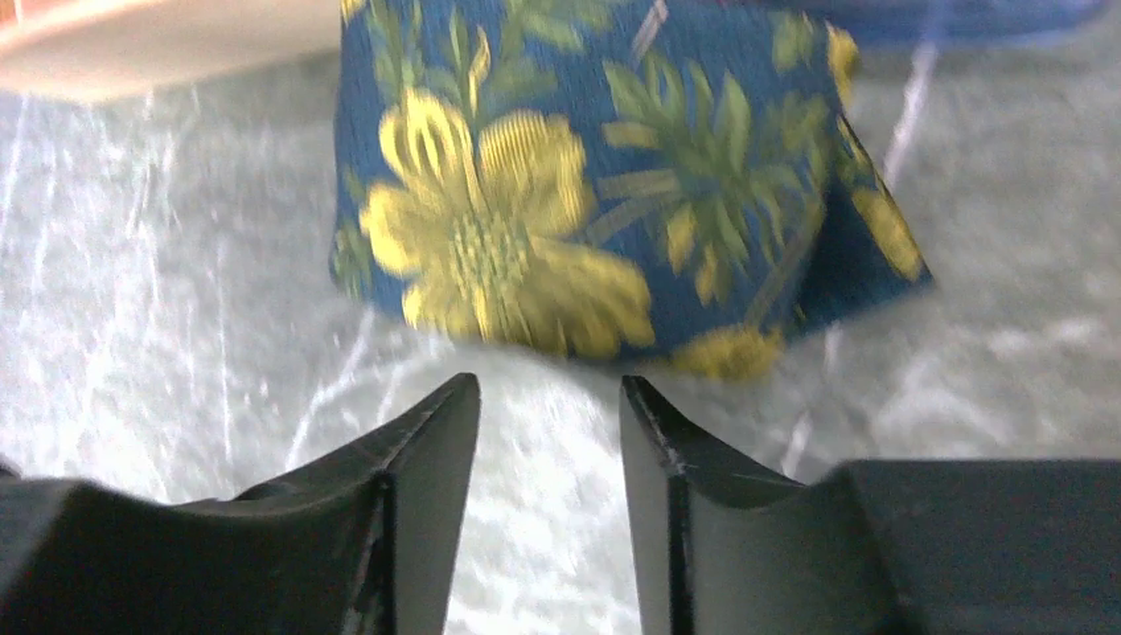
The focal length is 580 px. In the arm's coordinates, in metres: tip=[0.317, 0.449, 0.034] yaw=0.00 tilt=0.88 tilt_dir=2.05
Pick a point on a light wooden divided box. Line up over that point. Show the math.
Light wooden divided box: pixel (87, 49)
Spot straight below the gripper: (582, 373)
Gap right in the picture: about -0.150 m
Gap up in the picture: about 0.098 m
Picture right, in the arm's axes = (cos(yaw), sin(yaw)) = (cos(0.00), sin(0.00)) = (1.000, 0.000)
Picture up, in the arm's axes = (-sin(yaw), cos(yaw)) = (0.000, 1.000)
Move = gap right * picture right + gap up * picture up = -0.150 * (1.000, 0.000) + 0.098 * (0.000, 1.000) = (-0.150, 0.098) m
Goal = tip + move = (0.317, 0.449) + (-0.150, 0.098) = (0.167, 0.547) m
Distance to move = sqrt((-0.150)^2 + 0.098^2) = 0.179 m
Lined up already (within 0.02 m)? 0.179 >= 0.02, so no
